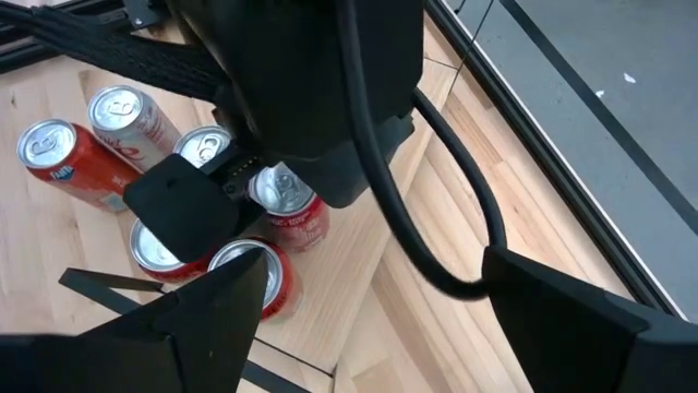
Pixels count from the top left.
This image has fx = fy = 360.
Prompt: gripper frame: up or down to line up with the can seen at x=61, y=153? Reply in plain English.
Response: In the gripper's own frame, the vertical direction toward the can seen at x=61, y=153 is down.

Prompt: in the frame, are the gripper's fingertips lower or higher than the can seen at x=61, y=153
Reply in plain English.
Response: In the frame, the gripper's fingertips appear lower than the can seen at x=61, y=153.

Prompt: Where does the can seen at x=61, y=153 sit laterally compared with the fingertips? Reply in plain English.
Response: The left/right displacement of the can seen at x=61, y=153 relative to the tool tip is 285 mm left.

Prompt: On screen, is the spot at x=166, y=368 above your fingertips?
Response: No.

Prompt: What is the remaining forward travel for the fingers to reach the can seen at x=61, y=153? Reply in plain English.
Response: The gripper's remaining advance to be level with the can seen at x=61, y=153 is 235 mm.

